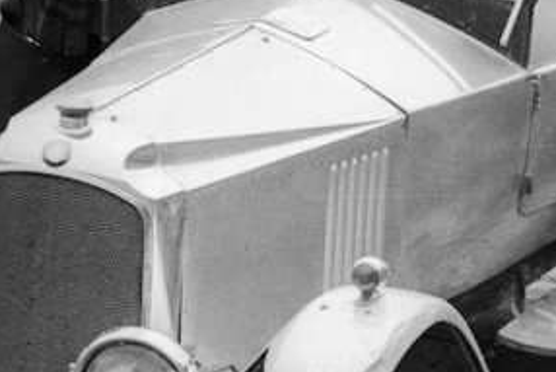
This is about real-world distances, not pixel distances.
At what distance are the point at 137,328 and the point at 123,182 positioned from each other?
0.36 metres

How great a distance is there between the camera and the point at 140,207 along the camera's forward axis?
409 centimetres

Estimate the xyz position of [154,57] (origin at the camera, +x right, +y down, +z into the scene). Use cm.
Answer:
(-30, -31, 476)

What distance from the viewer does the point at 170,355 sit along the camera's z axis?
12.6 ft

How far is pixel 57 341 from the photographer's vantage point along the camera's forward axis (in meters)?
4.22

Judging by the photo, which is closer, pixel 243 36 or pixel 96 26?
pixel 243 36

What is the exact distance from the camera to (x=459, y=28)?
5.11 metres

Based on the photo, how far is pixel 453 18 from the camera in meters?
5.11

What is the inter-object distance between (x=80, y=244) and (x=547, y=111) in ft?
5.16

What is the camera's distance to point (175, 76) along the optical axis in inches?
180

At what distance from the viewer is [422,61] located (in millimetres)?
4878

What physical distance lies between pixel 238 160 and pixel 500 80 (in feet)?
3.21

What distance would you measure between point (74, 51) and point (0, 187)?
1.55m

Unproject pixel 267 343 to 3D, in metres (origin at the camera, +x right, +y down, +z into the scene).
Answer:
(-0.02, 0.35, 4.39)

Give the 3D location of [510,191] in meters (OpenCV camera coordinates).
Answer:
(0.61, 0.02, 5.17)

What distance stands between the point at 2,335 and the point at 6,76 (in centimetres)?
180

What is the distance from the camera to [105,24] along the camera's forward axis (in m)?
5.57

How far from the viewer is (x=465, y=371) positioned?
446 cm

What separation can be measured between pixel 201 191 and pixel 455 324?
64cm
